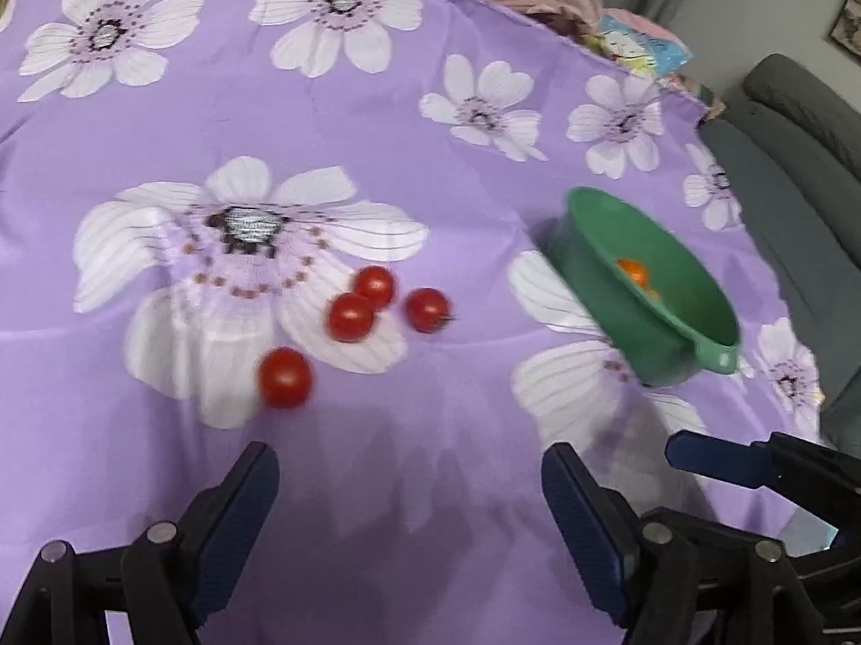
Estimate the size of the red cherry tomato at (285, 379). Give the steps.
True size ≈ 2.9 cm
Opposite edges: (285, 347), (285, 408)
Size in the image = 408 - 347 = 61 px
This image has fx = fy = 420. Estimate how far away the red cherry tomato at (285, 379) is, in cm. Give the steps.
Distance from the camera = focal length * true size / size in the image = 420 * 2.9 / 61 = 20.0 cm
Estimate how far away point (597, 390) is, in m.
0.259
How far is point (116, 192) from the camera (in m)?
0.235
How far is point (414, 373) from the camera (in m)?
0.241
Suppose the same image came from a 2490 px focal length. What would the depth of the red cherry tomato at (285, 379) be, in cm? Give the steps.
Distance from the camera = focal length * true size / size in the image = 2490 * 2.9 / 61 = 118.4 cm
